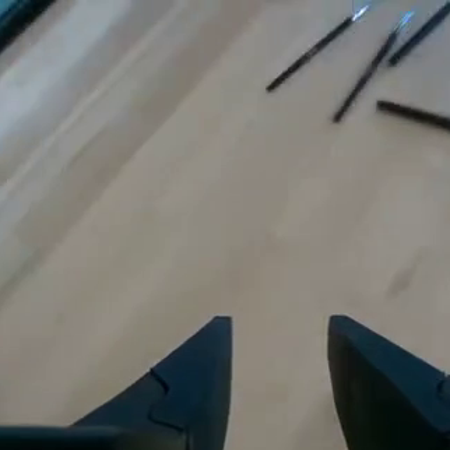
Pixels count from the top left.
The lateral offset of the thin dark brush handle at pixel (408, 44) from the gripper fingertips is 143 millimeters right.
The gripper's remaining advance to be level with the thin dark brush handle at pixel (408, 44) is 319 millimeters.
